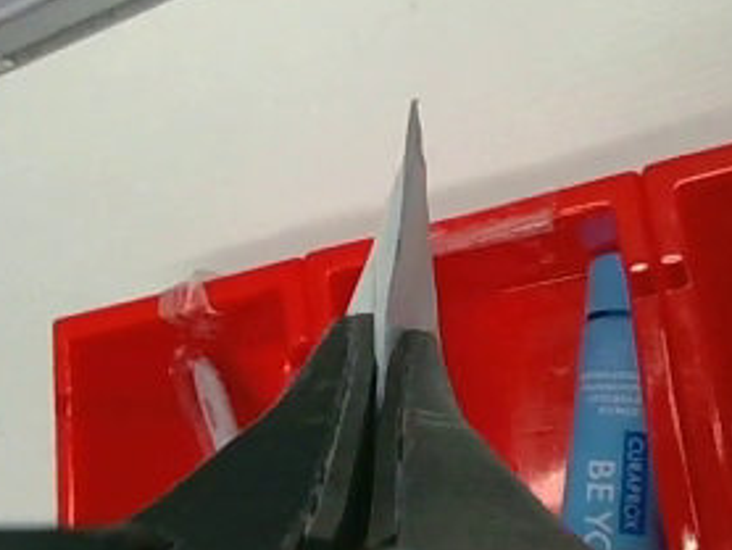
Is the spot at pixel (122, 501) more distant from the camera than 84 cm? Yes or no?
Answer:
no
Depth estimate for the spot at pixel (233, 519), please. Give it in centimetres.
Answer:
8.0
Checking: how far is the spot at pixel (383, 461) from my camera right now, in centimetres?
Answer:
9.5
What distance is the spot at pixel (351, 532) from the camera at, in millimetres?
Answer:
83
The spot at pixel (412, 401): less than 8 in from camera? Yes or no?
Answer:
yes
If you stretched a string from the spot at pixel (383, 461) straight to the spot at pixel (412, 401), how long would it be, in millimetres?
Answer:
15
